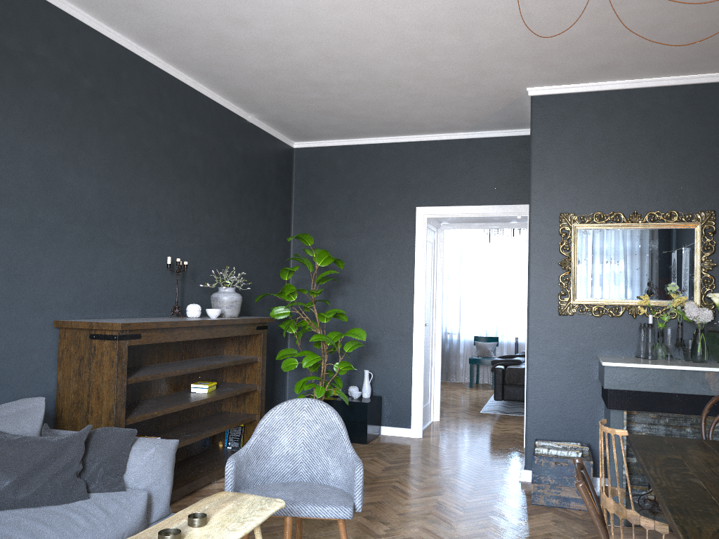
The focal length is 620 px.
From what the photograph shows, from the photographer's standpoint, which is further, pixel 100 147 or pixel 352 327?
pixel 352 327

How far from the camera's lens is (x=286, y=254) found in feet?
21.5

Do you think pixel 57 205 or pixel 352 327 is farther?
pixel 352 327

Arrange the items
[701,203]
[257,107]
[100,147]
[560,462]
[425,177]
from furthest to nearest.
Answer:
[425,177], [257,107], [701,203], [560,462], [100,147]

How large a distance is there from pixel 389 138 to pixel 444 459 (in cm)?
317

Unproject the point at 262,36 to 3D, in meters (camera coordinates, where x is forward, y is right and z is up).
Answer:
(3.98, -0.62, 1.56)

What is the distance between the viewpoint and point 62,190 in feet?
11.8

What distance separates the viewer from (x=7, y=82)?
322 cm

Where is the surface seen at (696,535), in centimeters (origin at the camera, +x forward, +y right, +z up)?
(165, 89, -68)

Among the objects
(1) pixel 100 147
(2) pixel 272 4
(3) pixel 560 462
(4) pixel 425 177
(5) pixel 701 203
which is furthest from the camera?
(4) pixel 425 177

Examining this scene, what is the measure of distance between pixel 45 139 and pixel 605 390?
3801mm

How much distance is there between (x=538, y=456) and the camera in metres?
4.13

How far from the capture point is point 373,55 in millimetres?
4249

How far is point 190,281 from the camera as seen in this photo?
484cm

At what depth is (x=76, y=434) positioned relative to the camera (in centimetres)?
280

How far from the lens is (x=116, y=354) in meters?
3.42

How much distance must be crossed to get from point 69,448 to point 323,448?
1166mm

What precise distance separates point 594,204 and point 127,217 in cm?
334

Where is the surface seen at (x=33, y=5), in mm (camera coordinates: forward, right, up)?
(3372, -1766, 1486)

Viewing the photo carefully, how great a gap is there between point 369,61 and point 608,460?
3064 mm

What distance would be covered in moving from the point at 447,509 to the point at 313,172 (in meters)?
3.82

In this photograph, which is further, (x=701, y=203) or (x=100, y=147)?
(x=701, y=203)

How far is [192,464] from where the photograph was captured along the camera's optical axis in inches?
180
